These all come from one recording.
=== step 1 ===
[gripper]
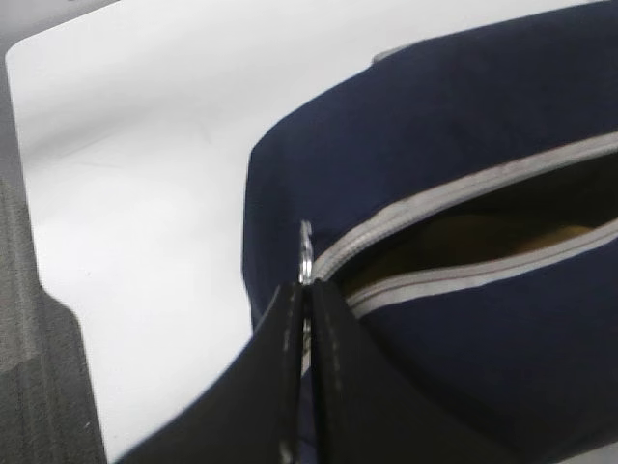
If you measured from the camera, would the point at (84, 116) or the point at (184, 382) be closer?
The point at (184, 382) is closest.
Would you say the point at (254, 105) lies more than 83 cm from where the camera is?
no
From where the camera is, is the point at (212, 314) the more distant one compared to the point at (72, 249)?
no
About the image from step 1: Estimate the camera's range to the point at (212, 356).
It's about 34.9 cm away.
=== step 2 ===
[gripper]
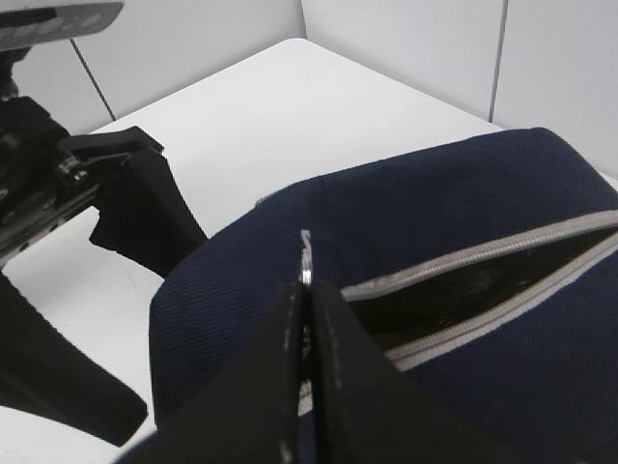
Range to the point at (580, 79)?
Depth: 45.7 cm.
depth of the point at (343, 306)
I'd estimate 10.1 cm.
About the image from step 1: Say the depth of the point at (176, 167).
The point at (176, 167) sits about 47.2 cm away.
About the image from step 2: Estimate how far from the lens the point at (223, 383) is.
Approximately 7.5 cm.
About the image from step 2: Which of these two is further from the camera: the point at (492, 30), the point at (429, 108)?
My answer is the point at (429, 108).
